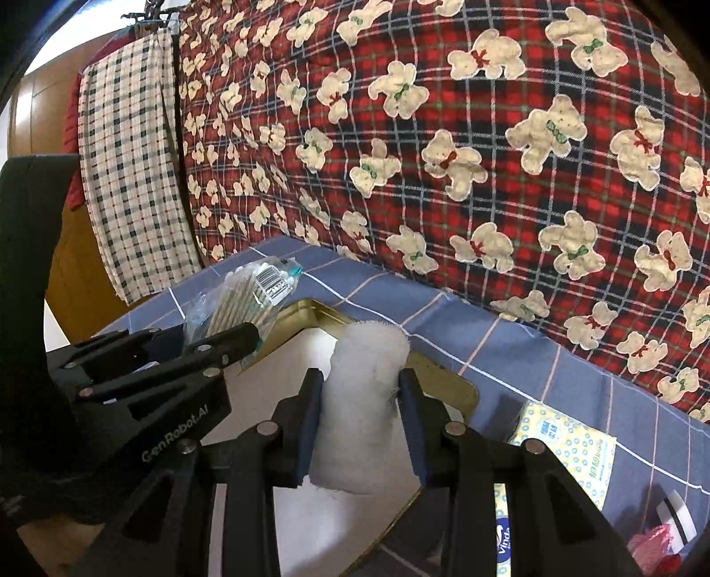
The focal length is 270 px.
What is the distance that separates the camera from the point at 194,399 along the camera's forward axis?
0.072 metres

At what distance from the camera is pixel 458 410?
0.197 metres

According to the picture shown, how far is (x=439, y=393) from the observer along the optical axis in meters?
0.210

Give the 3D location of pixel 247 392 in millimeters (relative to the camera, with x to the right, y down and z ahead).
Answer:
(-103, 81, 230)

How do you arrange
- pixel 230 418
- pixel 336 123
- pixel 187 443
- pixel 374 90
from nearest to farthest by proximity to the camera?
pixel 187 443 < pixel 230 418 < pixel 374 90 < pixel 336 123

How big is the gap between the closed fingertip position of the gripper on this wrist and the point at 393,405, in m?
0.024

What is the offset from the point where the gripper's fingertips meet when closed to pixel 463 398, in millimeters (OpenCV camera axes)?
(79, 34, 60)

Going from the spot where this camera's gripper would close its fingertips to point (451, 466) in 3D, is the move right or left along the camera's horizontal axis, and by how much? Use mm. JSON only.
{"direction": "right", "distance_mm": 26}

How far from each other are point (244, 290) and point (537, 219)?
259mm

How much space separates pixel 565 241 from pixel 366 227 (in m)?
0.259

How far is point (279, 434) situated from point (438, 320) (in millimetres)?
266

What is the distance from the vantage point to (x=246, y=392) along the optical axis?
0.754ft

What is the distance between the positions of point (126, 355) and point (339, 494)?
16.4 centimetres

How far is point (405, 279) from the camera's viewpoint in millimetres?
378

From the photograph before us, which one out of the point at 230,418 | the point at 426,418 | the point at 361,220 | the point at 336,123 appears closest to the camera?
the point at 426,418

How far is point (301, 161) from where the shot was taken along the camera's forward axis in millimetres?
368

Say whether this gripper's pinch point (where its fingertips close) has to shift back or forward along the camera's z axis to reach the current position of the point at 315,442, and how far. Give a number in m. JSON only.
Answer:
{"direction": "back", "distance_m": 0.029}

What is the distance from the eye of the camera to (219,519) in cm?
13.3

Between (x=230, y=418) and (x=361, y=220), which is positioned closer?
(x=230, y=418)

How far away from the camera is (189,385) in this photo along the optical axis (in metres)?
0.078

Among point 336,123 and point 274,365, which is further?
point 336,123

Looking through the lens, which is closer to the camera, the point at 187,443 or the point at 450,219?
the point at 187,443

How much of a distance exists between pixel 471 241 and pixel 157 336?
0.295m

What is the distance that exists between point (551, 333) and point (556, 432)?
0.580ft

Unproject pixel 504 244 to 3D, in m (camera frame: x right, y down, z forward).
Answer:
(0.152, -0.064, 0.250)

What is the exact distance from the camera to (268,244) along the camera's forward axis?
51.9cm

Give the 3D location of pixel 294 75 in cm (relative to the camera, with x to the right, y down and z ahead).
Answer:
(-9.2, -33.3, 28.1)
